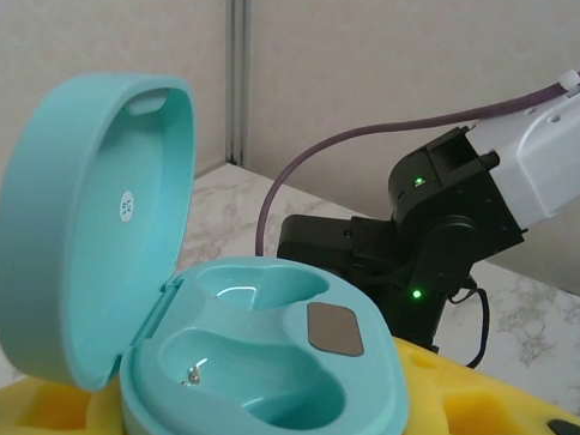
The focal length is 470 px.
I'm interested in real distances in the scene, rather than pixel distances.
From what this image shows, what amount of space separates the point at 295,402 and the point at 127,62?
0.731 metres

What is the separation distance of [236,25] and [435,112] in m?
0.392

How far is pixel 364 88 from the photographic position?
2.624 feet

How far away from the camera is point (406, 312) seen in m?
0.321

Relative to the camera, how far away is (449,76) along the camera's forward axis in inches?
28.24

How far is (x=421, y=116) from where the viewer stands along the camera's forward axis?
0.767 m

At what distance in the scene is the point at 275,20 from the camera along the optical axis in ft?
2.768

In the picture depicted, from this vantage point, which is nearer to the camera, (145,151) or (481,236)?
(145,151)

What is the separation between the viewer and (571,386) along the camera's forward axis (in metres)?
0.531

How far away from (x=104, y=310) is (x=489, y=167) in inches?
9.67

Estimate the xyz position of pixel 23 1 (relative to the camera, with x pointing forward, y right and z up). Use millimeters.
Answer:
(539, -320, 259)

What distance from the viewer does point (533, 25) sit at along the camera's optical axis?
2.077 feet

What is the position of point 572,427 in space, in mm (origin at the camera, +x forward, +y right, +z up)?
(60, 35, -26)

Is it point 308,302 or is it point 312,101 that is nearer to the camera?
point 308,302

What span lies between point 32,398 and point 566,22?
72.7 centimetres

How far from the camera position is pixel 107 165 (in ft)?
0.223

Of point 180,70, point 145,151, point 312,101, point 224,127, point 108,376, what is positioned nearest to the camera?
point 108,376

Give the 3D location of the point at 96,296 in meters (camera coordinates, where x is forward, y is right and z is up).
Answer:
(0.068, -0.029, -0.012)

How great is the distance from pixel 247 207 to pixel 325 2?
0.364m

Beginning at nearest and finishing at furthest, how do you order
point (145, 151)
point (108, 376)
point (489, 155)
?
1. point (108, 376)
2. point (145, 151)
3. point (489, 155)

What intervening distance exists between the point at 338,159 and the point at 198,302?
2.706 feet

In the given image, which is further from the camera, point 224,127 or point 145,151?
point 224,127

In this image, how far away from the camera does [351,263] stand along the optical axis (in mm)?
316
